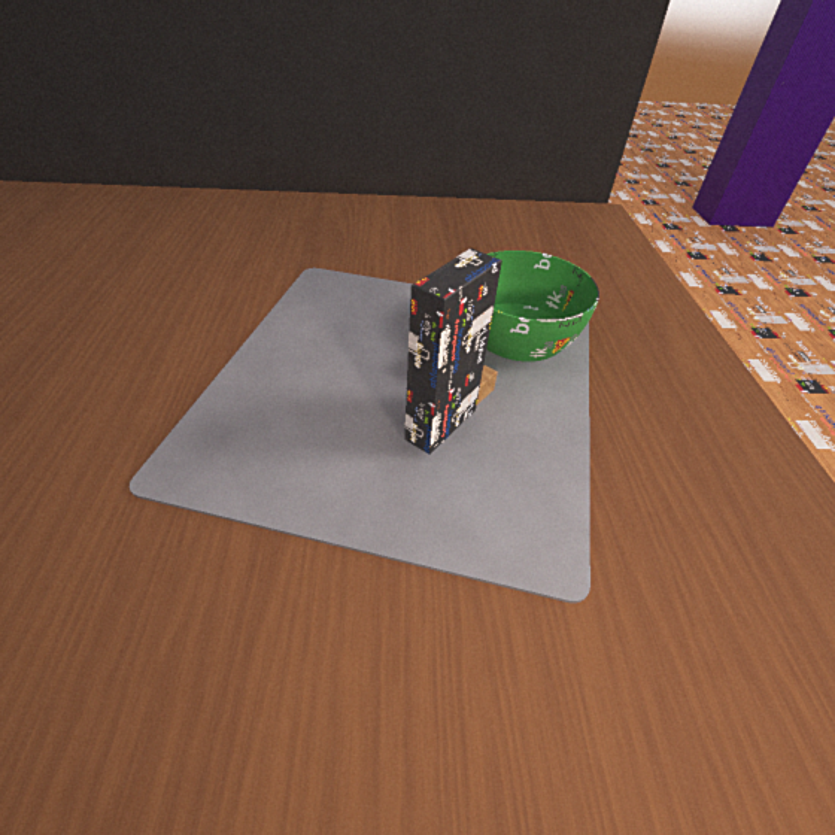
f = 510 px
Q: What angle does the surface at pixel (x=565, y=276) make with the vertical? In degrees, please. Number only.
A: 7
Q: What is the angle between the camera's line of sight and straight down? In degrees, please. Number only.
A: 45
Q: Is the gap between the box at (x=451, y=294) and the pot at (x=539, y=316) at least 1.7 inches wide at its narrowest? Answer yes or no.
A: yes
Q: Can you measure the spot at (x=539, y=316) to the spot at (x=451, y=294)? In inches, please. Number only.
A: 10.2
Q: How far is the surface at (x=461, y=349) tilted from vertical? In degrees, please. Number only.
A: 0
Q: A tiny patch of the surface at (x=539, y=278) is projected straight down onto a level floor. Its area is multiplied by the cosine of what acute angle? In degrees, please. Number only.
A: 76
